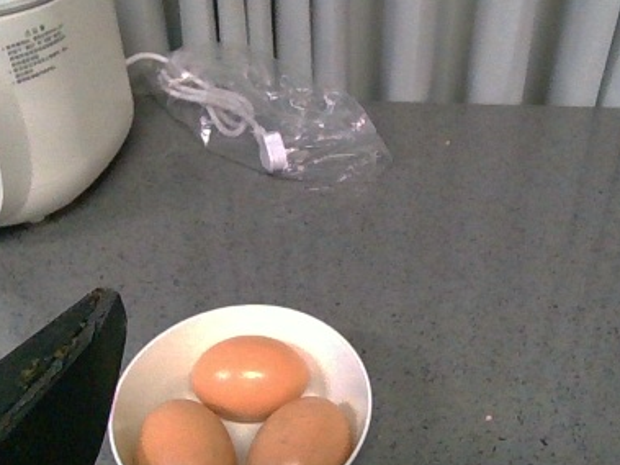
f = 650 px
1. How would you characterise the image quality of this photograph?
The image is somewhat soft and grainy, although the main objects remain clearly discernible.
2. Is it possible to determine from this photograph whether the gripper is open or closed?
No, only one dark finger-like part is visible at the left edge, so the gripper's state cannot be determined.
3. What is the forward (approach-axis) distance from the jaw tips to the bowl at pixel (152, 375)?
14.7 cm
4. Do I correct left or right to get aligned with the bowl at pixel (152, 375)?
left
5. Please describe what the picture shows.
The picture shows a white bowl holding three brown eggs on a dark grey speckled surface, with a rounded white object, a white cable in a clear plastic bag and a pale pleated backdrop behind it, and a dark object at the left edge.
